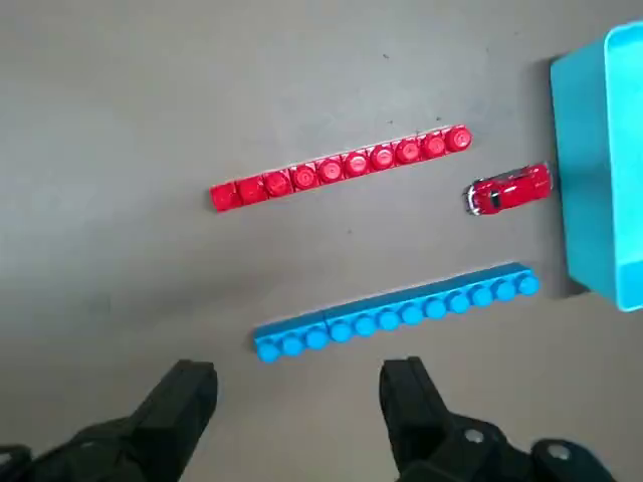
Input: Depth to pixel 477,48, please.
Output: It's roughly 48.0 cm from the lens.
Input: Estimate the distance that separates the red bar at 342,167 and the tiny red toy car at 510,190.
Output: Estimated: 22.1 cm.
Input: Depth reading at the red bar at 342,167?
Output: Maybe 45.4 cm.
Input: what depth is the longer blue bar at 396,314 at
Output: 50.1 cm or so.
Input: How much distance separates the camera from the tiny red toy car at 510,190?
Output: About 49.2 cm.
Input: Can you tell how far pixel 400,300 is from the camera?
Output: Somewhere near 51.5 cm.
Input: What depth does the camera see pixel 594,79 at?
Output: Depth: 41.5 cm.
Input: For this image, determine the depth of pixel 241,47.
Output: About 45.6 cm.
